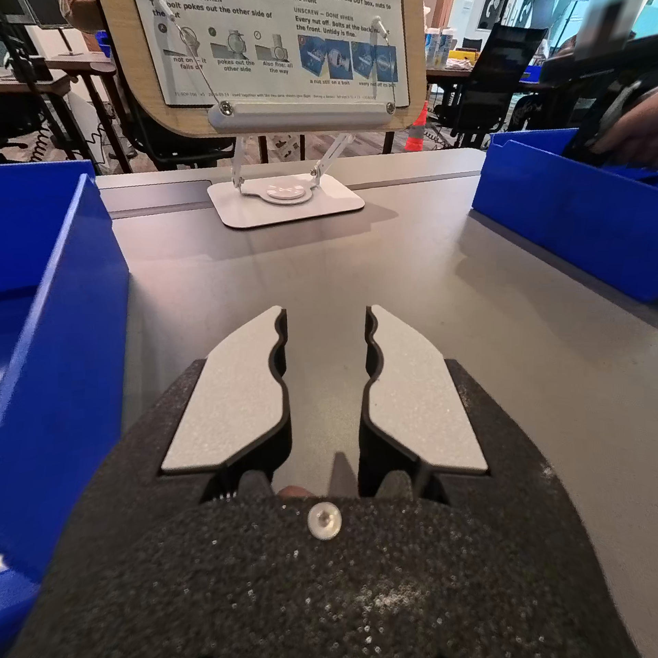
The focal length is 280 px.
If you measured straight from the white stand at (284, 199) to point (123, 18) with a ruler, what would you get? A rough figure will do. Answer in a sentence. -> The distance separating the white stand at (284, 199) and point (123, 18) is roughly 23 cm.
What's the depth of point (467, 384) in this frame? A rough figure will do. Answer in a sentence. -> Relative to the camera, point (467, 384) sits at a depth of 8 cm.
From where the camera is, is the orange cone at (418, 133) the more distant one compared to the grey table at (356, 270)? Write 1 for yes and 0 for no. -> 1
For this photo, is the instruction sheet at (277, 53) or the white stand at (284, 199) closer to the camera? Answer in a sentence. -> Of the instruction sheet at (277, 53) and the white stand at (284, 199), the shallower in depth is the instruction sheet.
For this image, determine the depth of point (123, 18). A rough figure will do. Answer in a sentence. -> Seen from the camera, point (123, 18) lies at a depth of 23 cm.
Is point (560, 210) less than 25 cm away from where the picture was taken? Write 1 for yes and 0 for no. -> 0
